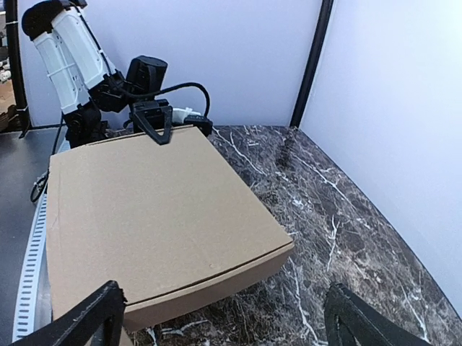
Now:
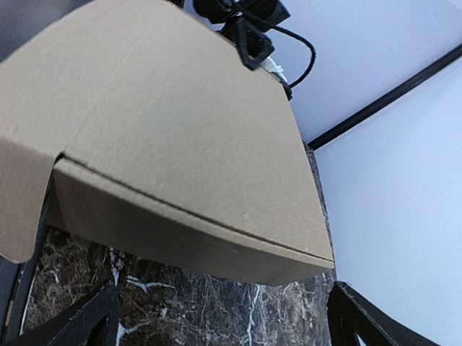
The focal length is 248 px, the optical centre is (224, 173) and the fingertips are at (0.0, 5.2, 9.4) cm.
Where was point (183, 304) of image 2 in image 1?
[223, 330]
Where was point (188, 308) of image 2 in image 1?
[228, 331]
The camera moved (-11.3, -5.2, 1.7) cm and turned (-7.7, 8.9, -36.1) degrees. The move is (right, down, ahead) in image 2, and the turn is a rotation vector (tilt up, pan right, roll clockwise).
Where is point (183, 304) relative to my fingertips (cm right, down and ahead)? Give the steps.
Same point in image 1: (223, 330)
Lens distortion: too large to triangulate
Depth ≈ 30.5 cm
Right of the camera ≈ -5.6 cm
Down from the camera ≈ 18.0 cm
From the fingertips = (right, down, depth) - fingertips = (-5.6, 18.0, 30.5) - (0.0, 5.2, 9.4) = (-5.6, 12.8, 21.1) cm
If I closed now, would that point be between the fingertips? no
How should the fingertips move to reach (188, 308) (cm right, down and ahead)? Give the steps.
Same point in image 1: (228, 331)
Lens distortion: too large to triangulate
Depth ≈ 30.6 cm
Right of the camera ≈ -5.0 cm
Down from the camera ≈ 18.7 cm
From the fingertips = (right, down, depth) - fingertips = (-5.0, 18.7, 30.6) - (0.0, 5.2, 9.4) = (-5.0, 13.5, 21.2) cm
If I closed now, would that point be between the fingertips? no
